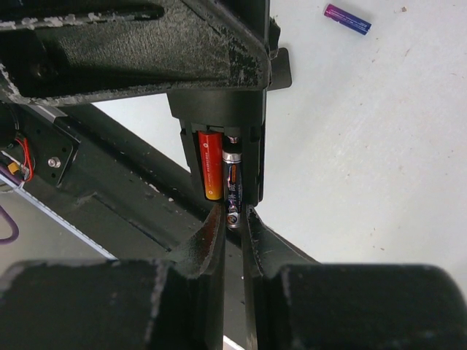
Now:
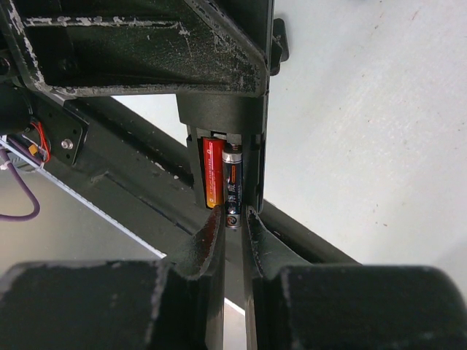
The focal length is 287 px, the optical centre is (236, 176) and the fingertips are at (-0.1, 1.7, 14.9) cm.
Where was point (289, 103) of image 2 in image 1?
[290, 127]
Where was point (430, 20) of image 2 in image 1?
[421, 58]
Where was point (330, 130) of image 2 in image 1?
[330, 155]
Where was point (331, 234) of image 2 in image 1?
[329, 258]
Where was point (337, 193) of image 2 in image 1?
[336, 217]
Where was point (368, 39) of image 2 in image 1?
[366, 71]
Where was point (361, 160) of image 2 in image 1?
[359, 184]
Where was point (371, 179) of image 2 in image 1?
[368, 202]
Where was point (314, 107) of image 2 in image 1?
[314, 132]
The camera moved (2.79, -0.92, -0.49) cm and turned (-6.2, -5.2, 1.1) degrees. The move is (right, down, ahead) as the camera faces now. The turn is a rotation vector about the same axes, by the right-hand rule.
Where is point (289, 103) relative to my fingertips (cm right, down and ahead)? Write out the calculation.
Same point in image 1: (290, 127)
Lens distortion: small
Without the rotation = (290, 127) rotated by (6.2, 5.2, -1.1) degrees = (318, 91)
Disparity in x = 318 − 289 = 29 px
Pixels from centre = 318 − 236 = 82 px
Depth = (focal length × move right − pixels from centre × move ahead) / disparity = (287 × 2.79 − 82 × (-0.49)) / 29 = (800.73 − (-40.18)) / 29 = 840.91 / 29 = 29.0 cm
Right of the camera = (x − centre x) × depth / focal length = (289 − 236) × 29.0 / 287 = 5.4 cm
Down from the camera = (y − centre y) × depth / focal length = (103 − 176) × 29.0 / 287 = -7.4 cm
From the fingertips = (right, down, depth) − fingertips = (5.4, -7.4, 29.0) − (-0.1, 1.7, 14.9) = (5.5, -9.1, 14.1) cm
Between the fingers? no
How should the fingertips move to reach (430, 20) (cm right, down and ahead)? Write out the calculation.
Same point in image 1: (421, 58)
Lens distortion: small
Without the rotation = (421, 58) rotated by (6.2, 5.2, -1.1) degrees = (469, 6)
Disparity in x = 469 − 430 = 39 px
Pixels from centre = 469 − 236 = 233 px
Depth = (focal length × move right − pixels from centre × move ahead) / disparity = (287 × 2.79 − 233 × (-0.49)) / 39 = (800.73 − (-114.17)) / 39 = 914.9 / 39 = 23.5 cm
Right of the camera ≈ 16.2 cm
Down from the camera ≈ -13.0 cm
From the fingertips = (right, down, depth) − fingertips = (16.2, -13.0, 23.5) − (-0.1, 1.7, 14.9) = (16.3, -14.7, 8.6) cm
Between the fingers? no
